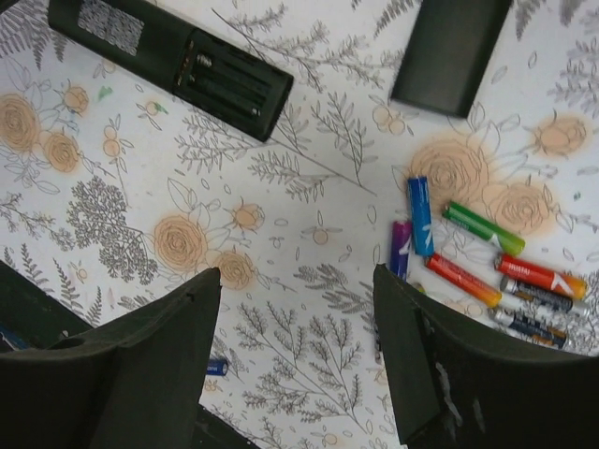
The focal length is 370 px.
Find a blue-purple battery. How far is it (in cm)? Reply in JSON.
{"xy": [217, 365], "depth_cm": 26.0}
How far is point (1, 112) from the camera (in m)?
0.258
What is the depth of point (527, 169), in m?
0.185
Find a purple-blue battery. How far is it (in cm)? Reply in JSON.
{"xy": [416, 184], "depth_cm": 19.2}
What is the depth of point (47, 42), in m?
0.235
